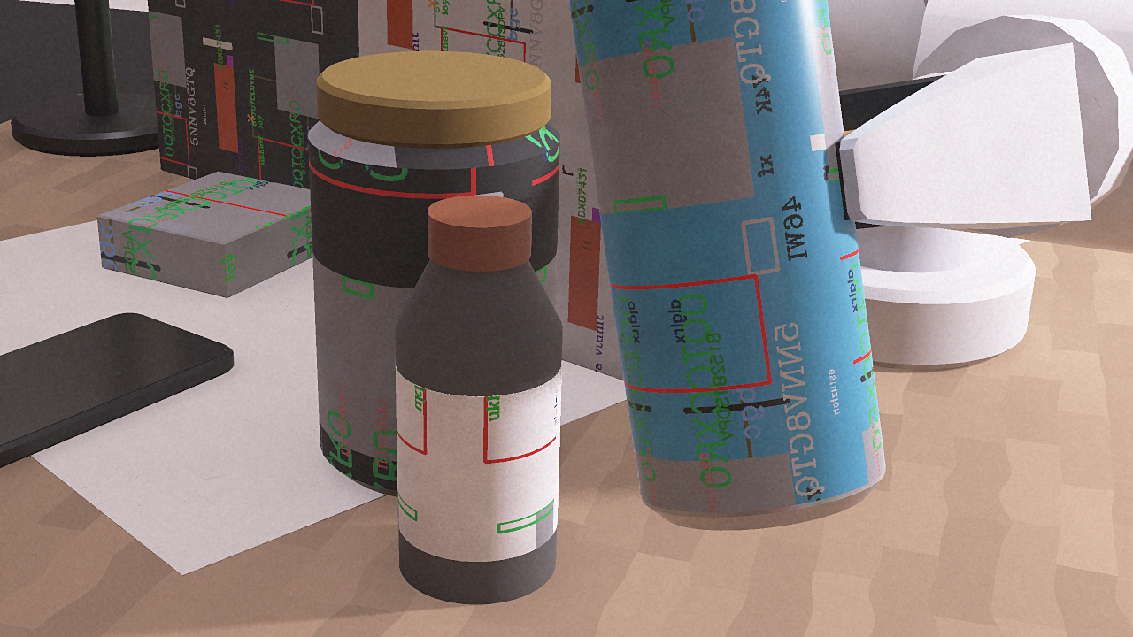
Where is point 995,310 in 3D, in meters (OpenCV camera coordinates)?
(0.178, -0.003, 0.612)

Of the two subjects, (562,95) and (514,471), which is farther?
(562,95)

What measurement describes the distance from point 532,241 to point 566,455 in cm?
9.5

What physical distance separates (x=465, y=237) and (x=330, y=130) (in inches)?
3.36

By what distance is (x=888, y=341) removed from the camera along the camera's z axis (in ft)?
1.994

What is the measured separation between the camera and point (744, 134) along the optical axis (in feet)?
0.939

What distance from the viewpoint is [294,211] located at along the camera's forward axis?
2.300ft

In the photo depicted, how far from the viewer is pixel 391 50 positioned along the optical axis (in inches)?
24.52

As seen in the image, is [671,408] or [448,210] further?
[448,210]

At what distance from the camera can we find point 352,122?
0.457m

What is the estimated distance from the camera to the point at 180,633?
0.426 meters

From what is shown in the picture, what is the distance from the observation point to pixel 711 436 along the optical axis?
0.970 feet

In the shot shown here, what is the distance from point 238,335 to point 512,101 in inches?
8.80

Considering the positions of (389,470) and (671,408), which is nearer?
(671,408)

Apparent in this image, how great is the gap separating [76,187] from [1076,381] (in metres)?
0.535

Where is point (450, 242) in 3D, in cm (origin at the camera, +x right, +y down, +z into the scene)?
(-3.3, -2.1, 41.3)

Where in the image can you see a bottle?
(478, 410)

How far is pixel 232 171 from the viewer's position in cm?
81.2
